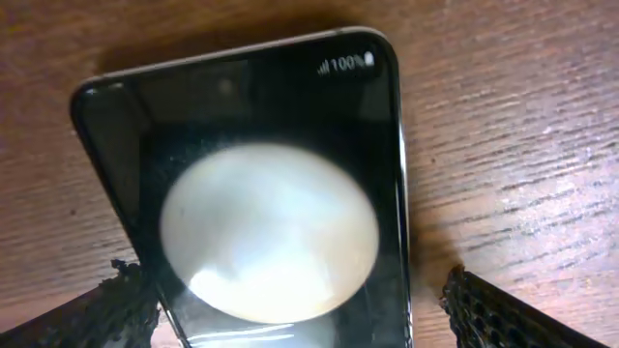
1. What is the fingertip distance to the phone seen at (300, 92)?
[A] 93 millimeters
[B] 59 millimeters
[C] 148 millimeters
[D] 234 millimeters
[B]
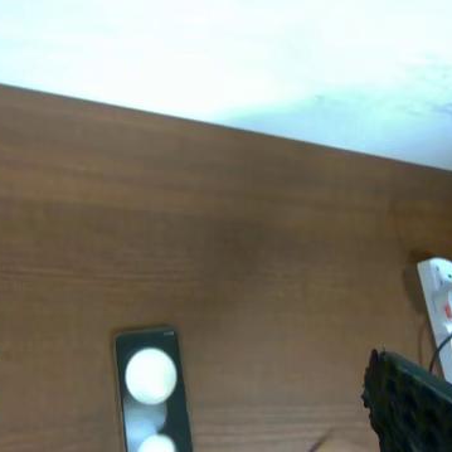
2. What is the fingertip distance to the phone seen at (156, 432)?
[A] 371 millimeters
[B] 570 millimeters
[A]
